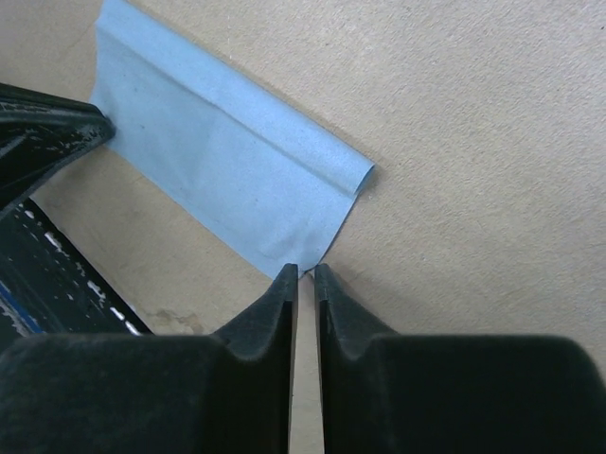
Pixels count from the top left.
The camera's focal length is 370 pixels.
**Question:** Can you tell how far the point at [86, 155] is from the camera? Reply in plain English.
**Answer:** 19.1 centimeters.

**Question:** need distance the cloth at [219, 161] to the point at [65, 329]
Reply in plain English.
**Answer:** Straight line: 15.2 centimeters.

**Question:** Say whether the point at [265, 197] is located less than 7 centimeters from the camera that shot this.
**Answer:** nope

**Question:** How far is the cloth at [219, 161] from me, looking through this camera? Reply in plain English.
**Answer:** Roughly 16.2 centimeters from the viewpoint.

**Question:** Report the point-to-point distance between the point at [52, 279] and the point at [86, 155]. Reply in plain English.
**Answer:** My estimate is 8.1 centimeters.

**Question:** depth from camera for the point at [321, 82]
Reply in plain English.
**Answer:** Looks like 14.0 centimeters.

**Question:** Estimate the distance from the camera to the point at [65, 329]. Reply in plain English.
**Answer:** 22.1 centimeters, roughly.

